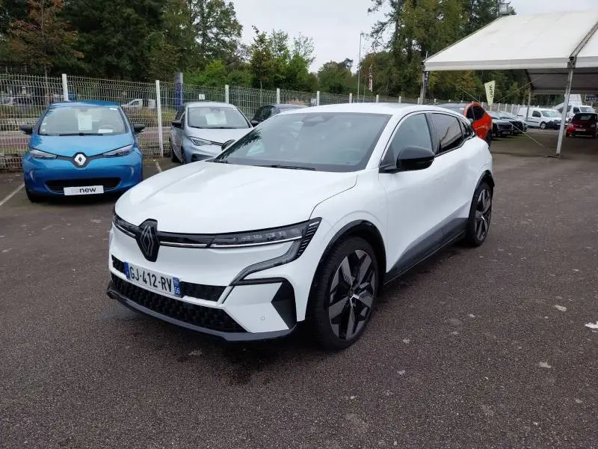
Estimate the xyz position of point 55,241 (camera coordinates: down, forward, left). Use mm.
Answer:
(196, 5469, 2832)

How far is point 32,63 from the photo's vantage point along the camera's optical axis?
2444 cm

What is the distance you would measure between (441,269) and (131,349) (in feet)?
9.78

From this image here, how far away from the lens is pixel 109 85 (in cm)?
1150

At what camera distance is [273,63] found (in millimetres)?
35031

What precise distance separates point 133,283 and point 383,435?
168 centimetres

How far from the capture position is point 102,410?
2.48 metres

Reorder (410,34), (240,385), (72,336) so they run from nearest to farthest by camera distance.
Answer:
(240,385) → (72,336) → (410,34)

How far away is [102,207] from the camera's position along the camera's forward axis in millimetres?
7168

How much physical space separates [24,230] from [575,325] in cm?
608

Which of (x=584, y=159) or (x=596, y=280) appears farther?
(x=584, y=159)

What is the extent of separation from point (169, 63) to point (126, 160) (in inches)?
1460

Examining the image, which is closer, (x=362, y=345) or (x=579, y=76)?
(x=362, y=345)

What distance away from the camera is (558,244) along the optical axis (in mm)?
5512

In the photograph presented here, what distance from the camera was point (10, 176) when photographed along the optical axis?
9.95 meters

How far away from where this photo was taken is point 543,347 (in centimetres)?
313

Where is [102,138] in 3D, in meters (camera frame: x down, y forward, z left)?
(-1.36, 7.38, 3.08)

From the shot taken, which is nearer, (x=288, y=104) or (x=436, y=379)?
(x=436, y=379)

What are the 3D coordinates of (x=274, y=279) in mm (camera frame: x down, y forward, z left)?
(295, 2521, 130)

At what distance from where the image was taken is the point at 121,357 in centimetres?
299

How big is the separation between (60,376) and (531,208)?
7.19 metres

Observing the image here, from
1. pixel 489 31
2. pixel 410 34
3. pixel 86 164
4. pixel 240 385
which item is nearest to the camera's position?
pixel 240 385

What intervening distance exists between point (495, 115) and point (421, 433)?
2565 centimetres
